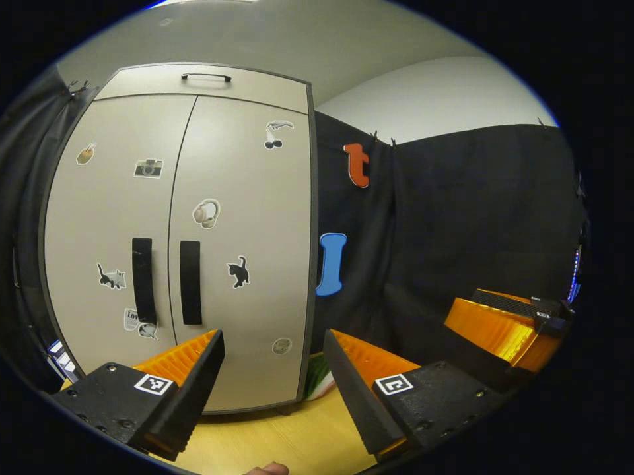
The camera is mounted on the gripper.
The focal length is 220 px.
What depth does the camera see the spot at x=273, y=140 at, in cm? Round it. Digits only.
38
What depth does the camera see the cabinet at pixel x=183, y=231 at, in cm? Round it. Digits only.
29
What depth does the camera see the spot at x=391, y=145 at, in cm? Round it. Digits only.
128
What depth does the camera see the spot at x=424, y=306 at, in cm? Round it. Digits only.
94
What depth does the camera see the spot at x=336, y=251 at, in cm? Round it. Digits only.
100
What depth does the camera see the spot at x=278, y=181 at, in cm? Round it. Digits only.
39
